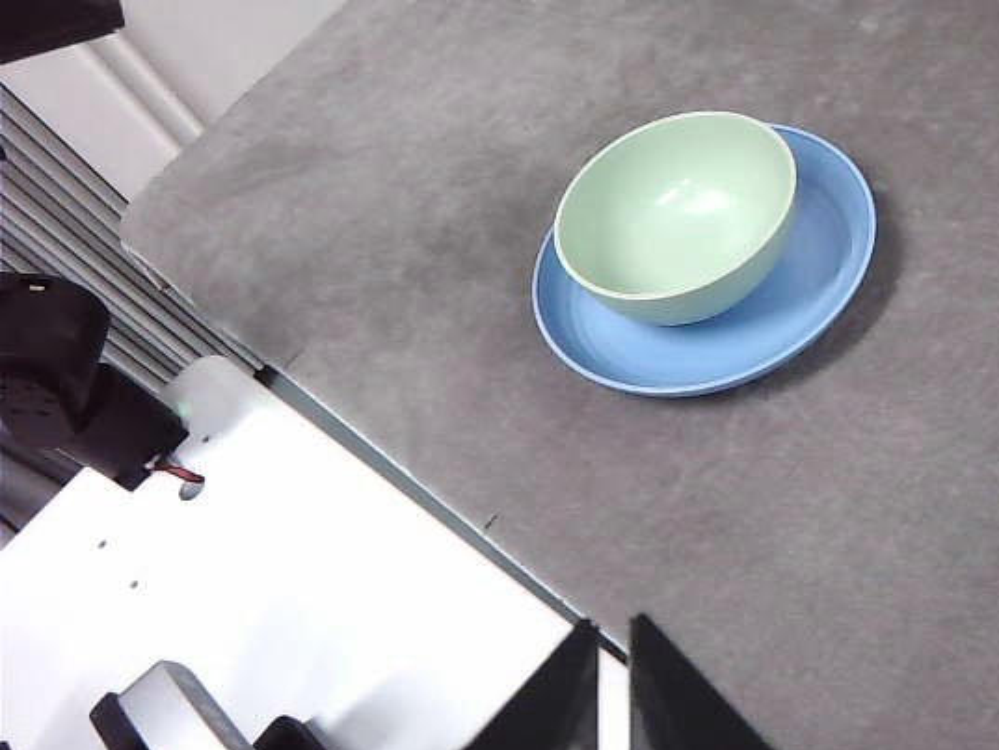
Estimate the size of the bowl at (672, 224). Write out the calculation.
Physical span: about 13.3 cm
Edge pixels: (608, 304), (754, 121)
Span in the image = sqrt((754 - 608)^2 + (304 - 121)^2) = 234 px
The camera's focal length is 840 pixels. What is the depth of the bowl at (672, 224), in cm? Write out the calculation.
Distance from the camera = focal length * physical span / span in the image = 840 * 13.3 / 234 = 47.7 cm
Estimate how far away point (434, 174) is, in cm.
63.5
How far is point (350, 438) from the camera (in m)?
0.534
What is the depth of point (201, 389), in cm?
59.4
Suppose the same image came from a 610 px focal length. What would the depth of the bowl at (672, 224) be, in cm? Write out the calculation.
Distance from the camera = focal length * physical span / span in the image = 610 * 13.3 / 234 = 34.7 cm
